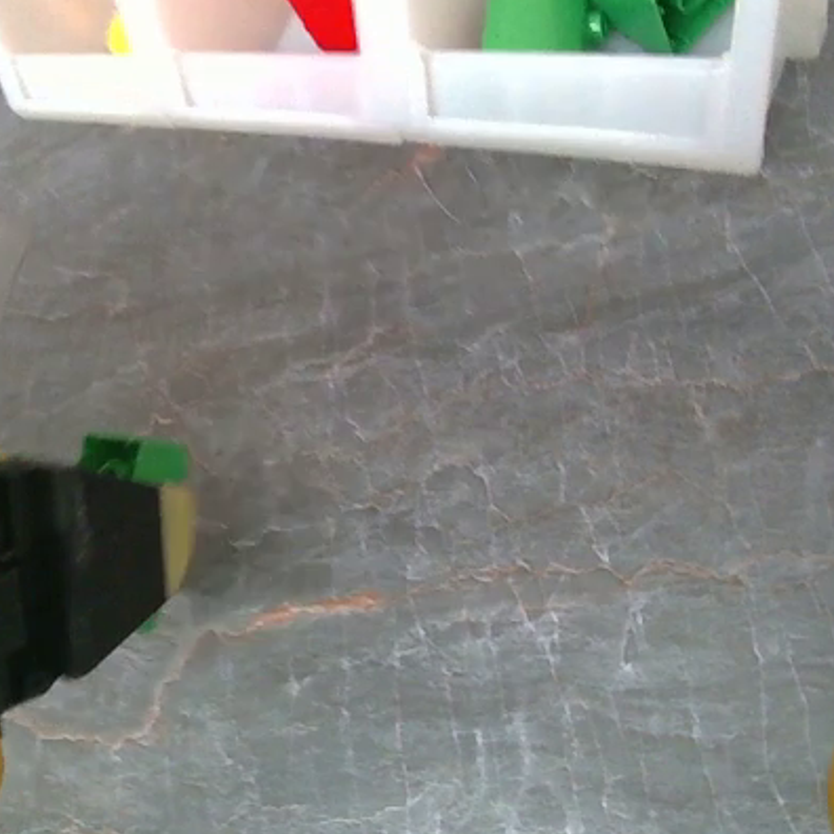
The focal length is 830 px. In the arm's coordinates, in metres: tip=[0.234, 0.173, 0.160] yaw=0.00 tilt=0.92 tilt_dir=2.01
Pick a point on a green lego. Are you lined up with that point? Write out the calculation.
Green lego: at (535, 15)
Spot straight below the gripper: (689, 750)
Gap right in the image ≈ -0.016 m
Gap up in the image ≈ 0.224 m
Image right, in the arm's axes = (cos(yaw), sin(yaw)) = (cos(0.00), sin(0.00)) = (1.000, 0.000)
Image up, in the arm's axes = (-sin(yaw), cos(yaw)) = (0.000, 1.000)
Move = gap right · image right + gap up · image up = -0.016 · (1.000, 0.000) + 0.224 · (0.000, 1.000) = (-0.016, 0.224) m
New position = tip + move = (0.234, 0.173) + (-0.016, 0.224) = (0.218, 0.397) m
Length of the move = √((-0.016)² + 0.224²) = 0.225 m
Lined up (within 0.02 m)? 0.225 ≥ 0.02, so no
